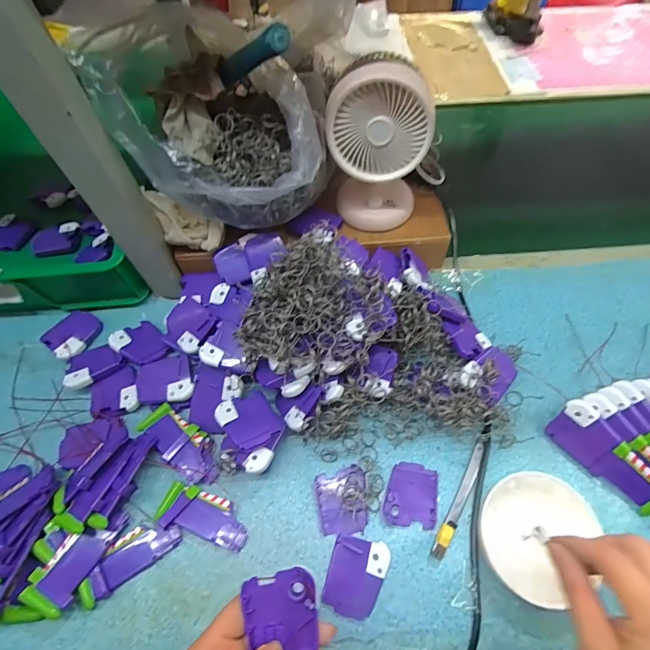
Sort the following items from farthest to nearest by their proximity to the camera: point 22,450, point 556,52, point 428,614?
1. point 556,52
2. point 22,450
3. point 428,614

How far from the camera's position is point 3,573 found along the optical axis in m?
0.349

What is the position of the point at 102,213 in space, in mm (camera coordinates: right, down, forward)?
(-220, -110, 399)

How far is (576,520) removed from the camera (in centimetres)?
33.0

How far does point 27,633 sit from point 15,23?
18.83 inches

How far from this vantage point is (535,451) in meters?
0.381

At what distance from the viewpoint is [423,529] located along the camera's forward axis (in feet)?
1.157

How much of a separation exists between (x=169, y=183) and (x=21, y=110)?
12.5cm

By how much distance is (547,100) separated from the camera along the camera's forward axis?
0.736 meters

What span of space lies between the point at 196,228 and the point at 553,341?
1.491ft

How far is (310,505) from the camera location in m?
0.374

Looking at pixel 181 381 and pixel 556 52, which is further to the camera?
pixel 556 52

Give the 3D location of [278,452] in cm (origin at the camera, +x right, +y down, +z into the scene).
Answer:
(-4.8, 13.7, 40.3)

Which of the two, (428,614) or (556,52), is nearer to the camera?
(428,614)

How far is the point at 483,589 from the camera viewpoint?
1.052 ft

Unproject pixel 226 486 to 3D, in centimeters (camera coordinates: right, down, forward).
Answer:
(-9.9, 16.6, 38.9)

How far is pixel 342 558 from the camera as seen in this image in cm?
34.5

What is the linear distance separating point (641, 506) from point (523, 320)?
0.752 feet

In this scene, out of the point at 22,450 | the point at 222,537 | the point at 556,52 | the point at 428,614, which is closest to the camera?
the point at 428,614

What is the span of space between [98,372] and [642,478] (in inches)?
23.07

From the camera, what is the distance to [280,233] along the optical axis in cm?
46.8

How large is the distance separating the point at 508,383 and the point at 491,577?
0.188 m

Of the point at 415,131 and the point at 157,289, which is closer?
the point at 415,131
